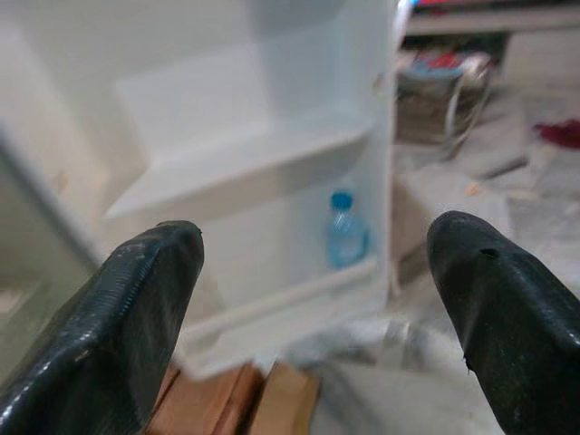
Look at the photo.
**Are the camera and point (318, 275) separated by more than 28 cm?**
yes

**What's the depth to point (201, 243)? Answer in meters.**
0.103 m

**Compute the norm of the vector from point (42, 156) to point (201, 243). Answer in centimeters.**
31.5 cm

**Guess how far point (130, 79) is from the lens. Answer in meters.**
0.390 m

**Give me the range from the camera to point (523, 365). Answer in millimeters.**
65 mm

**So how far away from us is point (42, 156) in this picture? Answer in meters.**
0.336 m

